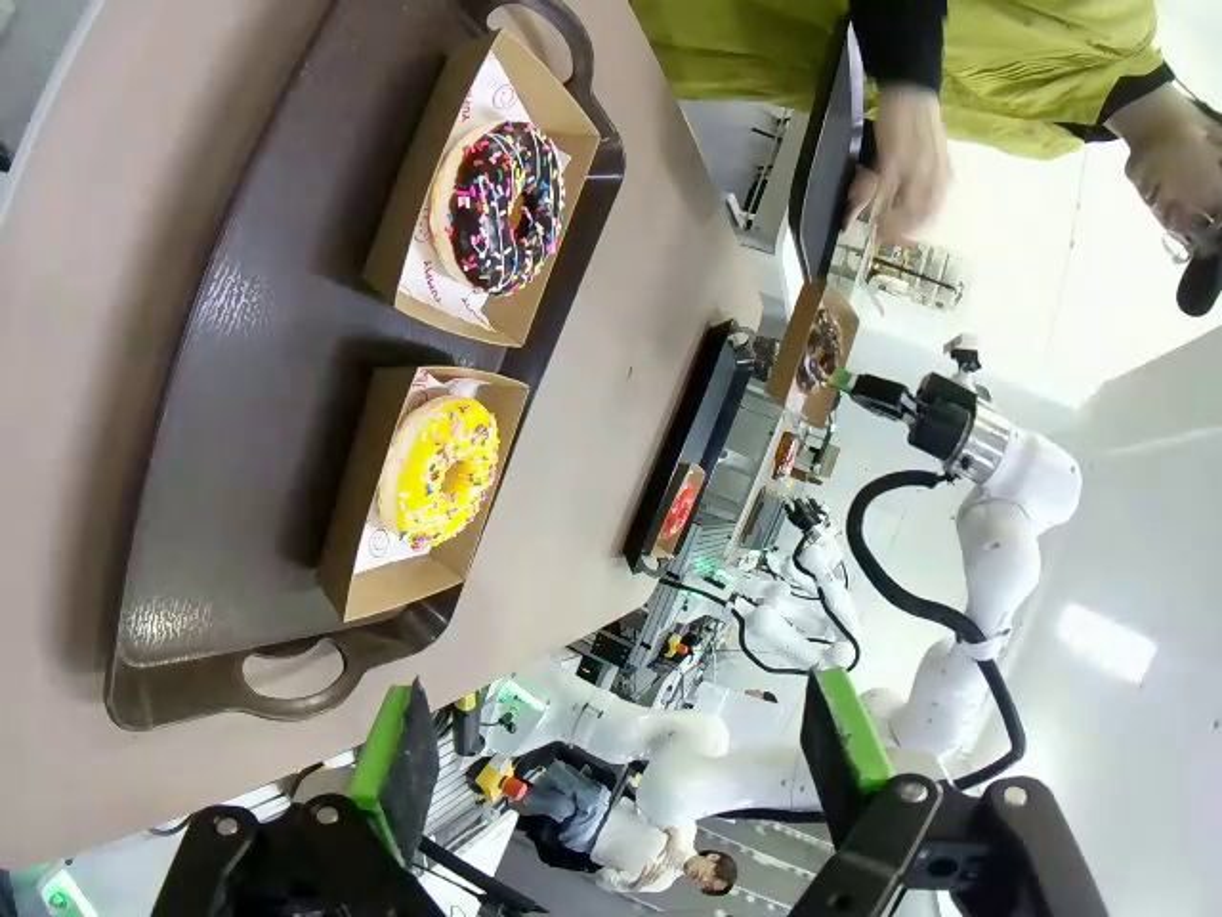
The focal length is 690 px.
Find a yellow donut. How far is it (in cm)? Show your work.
Location: (440, 472)
Edges: (414, 548), (464, 397)
Size in pixels = √((464 − 414)² + (548 − 397)²) = 159 px
Real size ≈ 9.5 cm
Depth = focal length × real size ÷ size in pixels = 690 × 9.5 ÷ 159 = 41.2 cm
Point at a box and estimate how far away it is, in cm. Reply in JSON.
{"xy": [558, 115], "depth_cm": 36.8}
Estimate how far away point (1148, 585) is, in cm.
244.9
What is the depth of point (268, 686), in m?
0.344
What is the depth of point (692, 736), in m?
1.098
